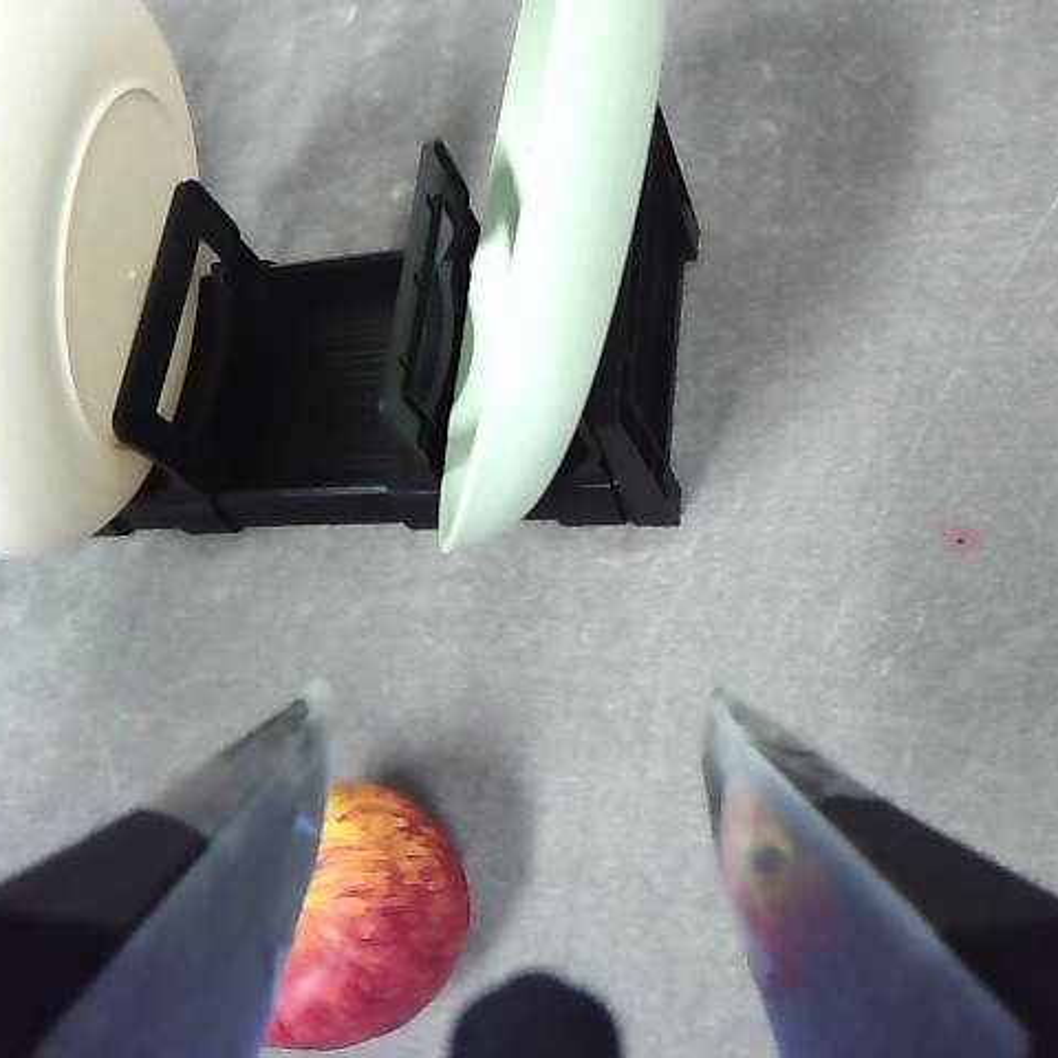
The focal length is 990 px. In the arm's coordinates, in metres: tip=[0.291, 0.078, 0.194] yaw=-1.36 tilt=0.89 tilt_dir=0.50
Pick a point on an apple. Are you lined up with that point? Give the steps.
Apple: at (382, 926)
Going straight down, the gripper lands at: (718, 888)
Error right in the image ≈ -0.080 m
Error up in the image ≈ -0.014 m
Image right, in the arm's axes = (cos(yaw), sin(yaw)) = (cos(-1.36), sin(-1.36)) = (0.209, -0.978)
Image up, in the arm's axes = (-sin(yaw), cos(yaw)) = (0.978, 0.209)
Move = error right × image right + error up × image up = -0.080 × (0.209, -0.978) + (-0.014) × (0.978, 0.209) = (-0.030, 0.075) m
New position = tip + move = (0.291, 0.078) + (-0.030, 0.075) = (0.261, 0.153) m
Length of the move = √((-0.030)² + 0.075²) = 0.081 m
Lined up (within 0.02 m)? 0.081 ≥ 0.02, so no
